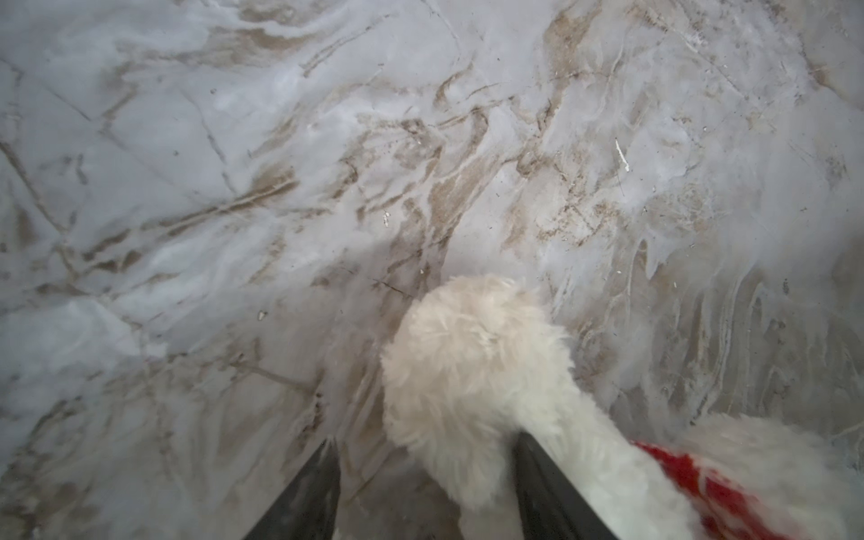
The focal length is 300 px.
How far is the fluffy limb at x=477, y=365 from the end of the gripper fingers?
32 millimeters
